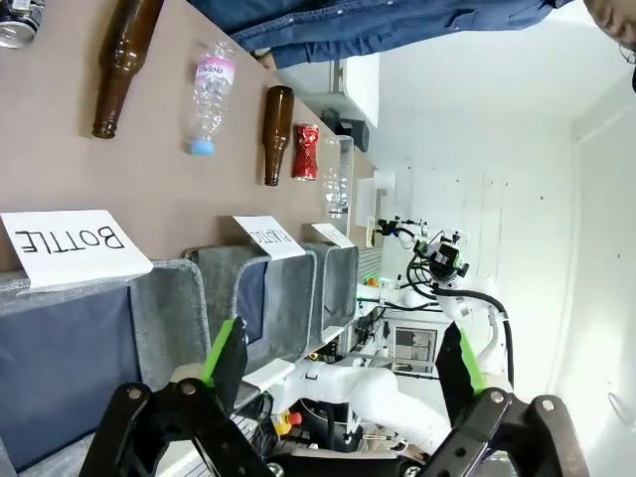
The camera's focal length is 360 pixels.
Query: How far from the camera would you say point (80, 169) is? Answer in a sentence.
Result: Measured from the camera, point (80, 169) is 13.3 in away.
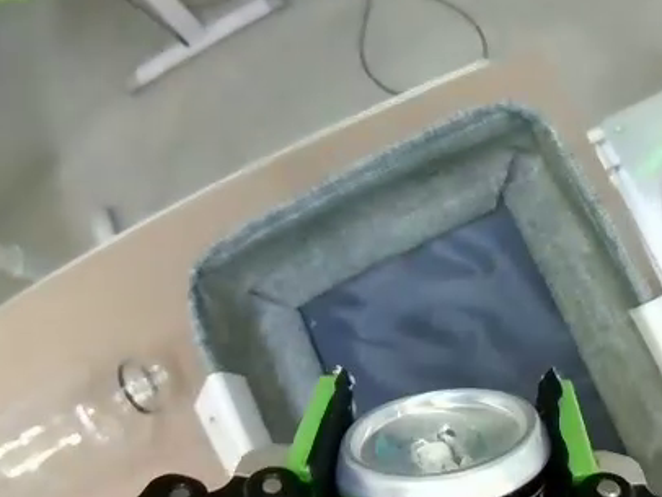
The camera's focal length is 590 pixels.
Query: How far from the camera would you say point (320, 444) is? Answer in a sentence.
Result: Measured from the camera, point (320, 444) is 5.0 in away.
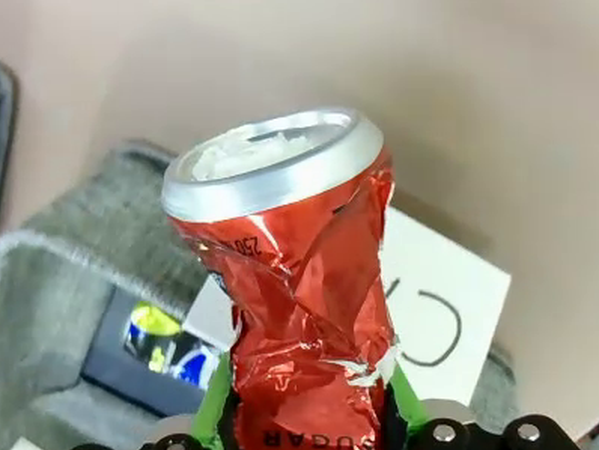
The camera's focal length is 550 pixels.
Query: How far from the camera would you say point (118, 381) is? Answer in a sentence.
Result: Measured from the camera, point (118, 381) is 14.1 in away.
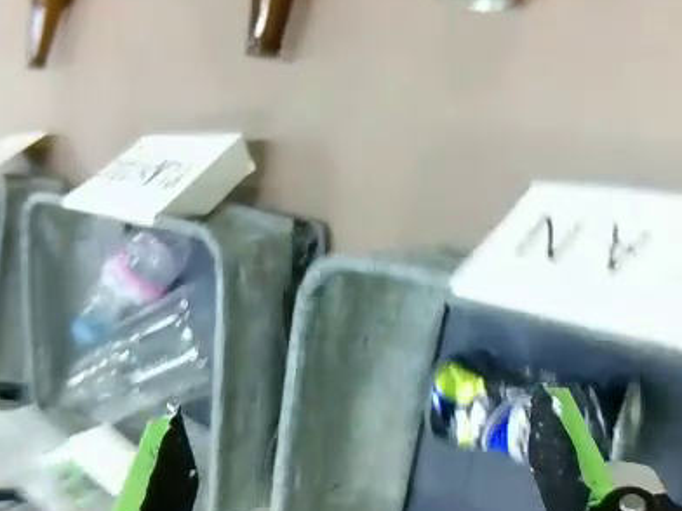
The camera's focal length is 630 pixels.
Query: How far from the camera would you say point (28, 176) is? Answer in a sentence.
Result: Measured from the camera, point (28, 176) is 24.2 in away.
